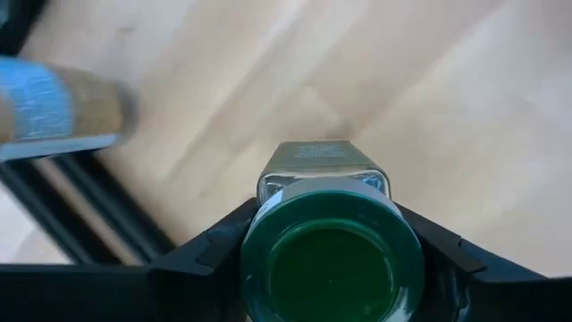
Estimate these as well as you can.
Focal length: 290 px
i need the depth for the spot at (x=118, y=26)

It's 22.0 centimeters away.

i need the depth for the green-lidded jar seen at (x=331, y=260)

It's 6.8 centimeters away.

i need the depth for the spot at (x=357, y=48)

It's 18.4 centimeters away.

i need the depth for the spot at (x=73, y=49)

It's 23.2 centimeters away.

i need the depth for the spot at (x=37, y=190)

It's 24.8 centimeters away.

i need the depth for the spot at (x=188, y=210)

It's 23.4 centimeters away.

